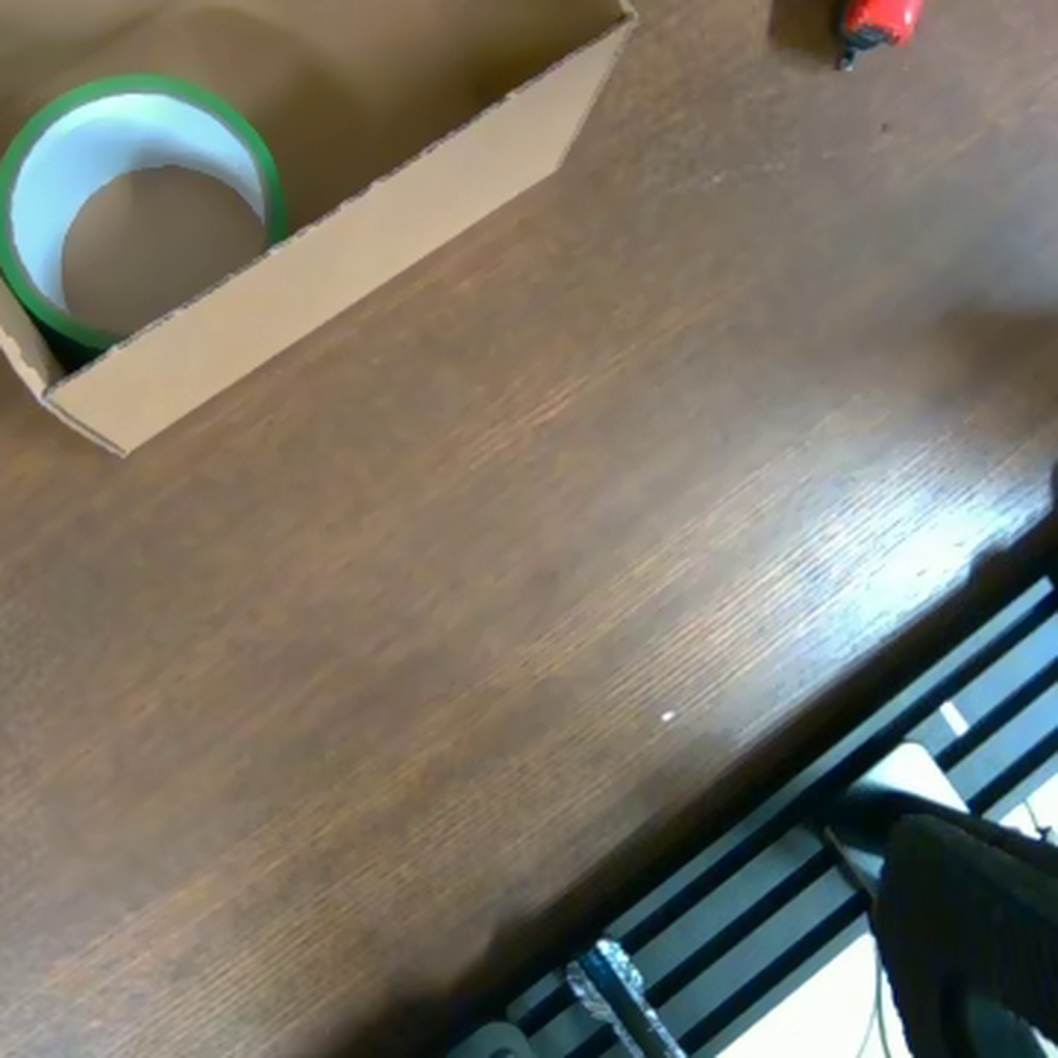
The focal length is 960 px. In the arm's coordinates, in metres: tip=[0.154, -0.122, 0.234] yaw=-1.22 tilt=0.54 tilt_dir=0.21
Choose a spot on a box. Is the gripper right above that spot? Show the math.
Box: pixel (412, 101)
Going straight down, the gripper lands at: (365, 675)
Error right in the picture ~ 0.014 m
Error up in the picture ~ 0.212 m
Picture right, in the arm's axes = (cos(yaw), sin(yaw)) = (cos(-1.22), sin(-1.22)) = (0.344, -0.939)
Picture up, in the arm's axes = (-sin(yaw), cos(yaw)) = (0.939, 0.344)
Move = error right * picture right + error up * picture up = 0.014 * (0.344, -0.939) + 0.212 * (0.939, 0.344) = (0.204, 0.060) m
Target = tip + move = (0.154, -0.122) + (0.204, 0.060) = (0.358, -0.062) m
Length of the move = sqrt(0.204**2 + 0.060**2) = 0.213 m
Lined up (within 0.02 m)? 0.213 >= 0.02, so no
